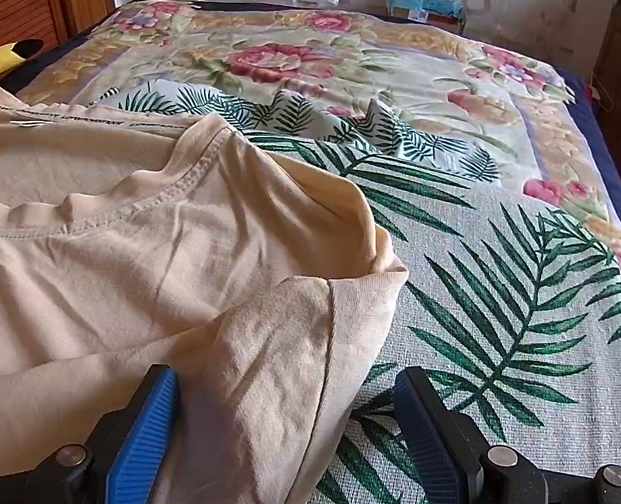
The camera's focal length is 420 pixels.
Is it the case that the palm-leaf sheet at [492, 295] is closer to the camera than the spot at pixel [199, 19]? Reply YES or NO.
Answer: YES
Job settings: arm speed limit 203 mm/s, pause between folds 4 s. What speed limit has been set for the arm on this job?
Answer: The arm's speed limit is set to 203 mm/s.
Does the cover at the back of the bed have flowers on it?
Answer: Yes, it has pink flowers printed on it.
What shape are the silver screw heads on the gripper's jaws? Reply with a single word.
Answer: Round
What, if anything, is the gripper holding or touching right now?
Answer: Possibly touching the peach-colored garment
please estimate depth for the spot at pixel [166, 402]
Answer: ~3.9 inches
